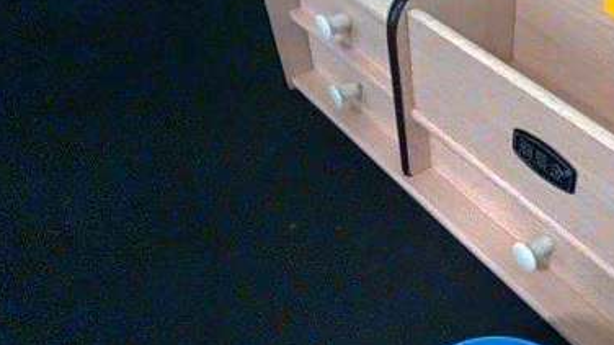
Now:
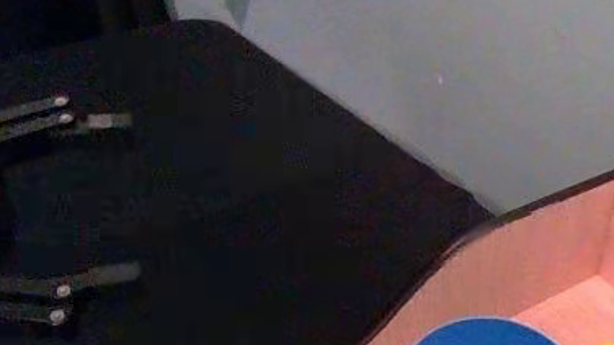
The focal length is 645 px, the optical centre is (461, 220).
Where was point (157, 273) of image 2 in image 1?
out of view
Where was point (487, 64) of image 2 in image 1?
out of view
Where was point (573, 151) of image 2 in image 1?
out of view
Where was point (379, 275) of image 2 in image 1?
out of view
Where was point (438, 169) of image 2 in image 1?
out of view
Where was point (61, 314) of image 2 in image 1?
out of view
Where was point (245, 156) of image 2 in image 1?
out of view
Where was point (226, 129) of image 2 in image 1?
out of view
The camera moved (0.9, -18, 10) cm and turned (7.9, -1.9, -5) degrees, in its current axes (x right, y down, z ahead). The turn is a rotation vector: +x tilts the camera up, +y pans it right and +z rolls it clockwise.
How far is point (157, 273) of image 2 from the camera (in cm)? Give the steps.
In image 1: out of view, so can't triangulate
Depth ~ 41.1 cm
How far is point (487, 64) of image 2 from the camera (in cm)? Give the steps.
In image 1: out of view, so can't triangulate
Depth ~ 41.5 cm
